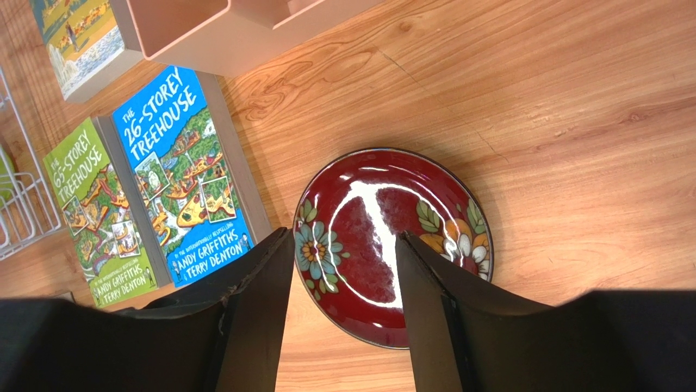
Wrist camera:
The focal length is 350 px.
**Suppose you stand behind the camera facing the same way. Which shoulder, right or left, is the green book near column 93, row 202 closer to?
A: left
B: right**
A

**Turning the picture 90 degrees anticlockwise into portrait, which half would hold the green book, the top or bottom?
A: bottom
B: top**
A

